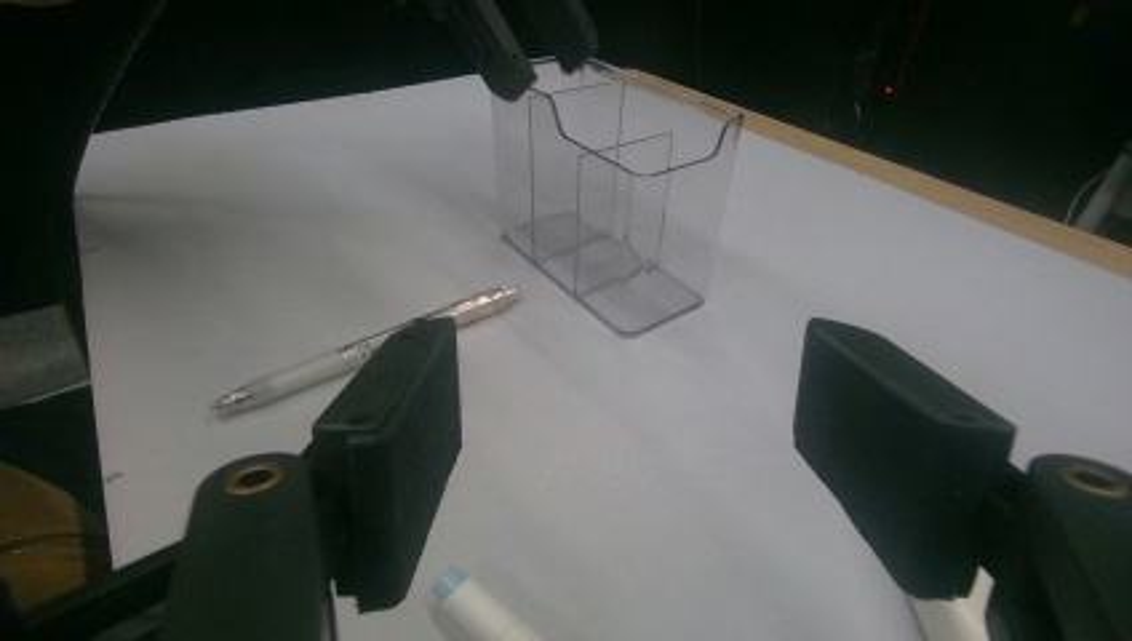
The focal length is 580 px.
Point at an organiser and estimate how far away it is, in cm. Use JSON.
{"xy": [567, 166], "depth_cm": 27.4}
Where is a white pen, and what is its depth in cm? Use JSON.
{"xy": [340, 361], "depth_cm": 26.0}
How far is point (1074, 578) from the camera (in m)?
0.051
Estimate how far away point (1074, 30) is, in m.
1.425
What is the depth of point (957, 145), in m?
1.757
